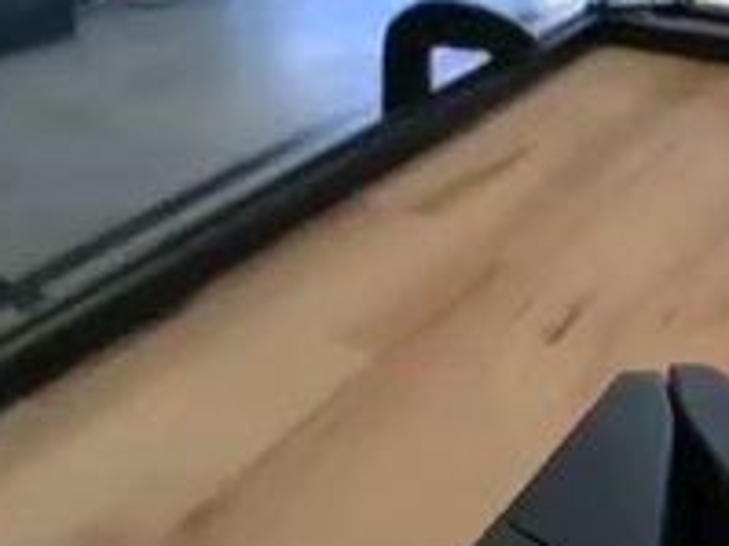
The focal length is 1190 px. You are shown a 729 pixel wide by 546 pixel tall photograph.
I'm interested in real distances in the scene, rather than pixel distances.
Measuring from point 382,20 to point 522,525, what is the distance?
12.824ft

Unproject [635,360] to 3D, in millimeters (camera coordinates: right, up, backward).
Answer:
(105, -34, -448)

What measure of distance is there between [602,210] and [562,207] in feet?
0.07

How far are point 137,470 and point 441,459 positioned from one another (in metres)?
0.10

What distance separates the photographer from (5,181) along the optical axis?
283.3 cm

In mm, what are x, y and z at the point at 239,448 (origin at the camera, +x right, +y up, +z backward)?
(-40, -59, -415)

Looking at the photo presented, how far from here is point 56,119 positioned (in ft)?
10.49

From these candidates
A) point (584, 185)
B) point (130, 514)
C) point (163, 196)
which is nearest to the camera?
point (130, 514)

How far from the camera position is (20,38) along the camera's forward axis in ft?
12.16

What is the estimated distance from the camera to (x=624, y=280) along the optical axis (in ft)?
1.66

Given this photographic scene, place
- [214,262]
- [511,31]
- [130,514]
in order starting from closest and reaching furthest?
[130,514]
[214,262]
[511,31]

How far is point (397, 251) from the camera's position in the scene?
1.774 feet

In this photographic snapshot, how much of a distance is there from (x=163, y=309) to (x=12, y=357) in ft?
0.23

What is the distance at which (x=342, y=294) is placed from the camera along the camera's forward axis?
1.668 feet

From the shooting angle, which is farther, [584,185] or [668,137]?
[668,137]

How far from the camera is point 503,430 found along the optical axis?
415 millimetres

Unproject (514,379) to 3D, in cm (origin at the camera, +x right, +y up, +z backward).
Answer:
(5.7, -3.9, -44.3)

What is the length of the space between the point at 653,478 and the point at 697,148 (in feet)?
1.91

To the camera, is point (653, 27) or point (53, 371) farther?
point (653, 27)

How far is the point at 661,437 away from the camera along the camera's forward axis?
0.09m

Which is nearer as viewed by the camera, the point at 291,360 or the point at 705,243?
the point at 291,360

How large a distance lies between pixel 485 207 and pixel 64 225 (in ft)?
7.02

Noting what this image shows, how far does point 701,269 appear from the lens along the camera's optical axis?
1.676 feet
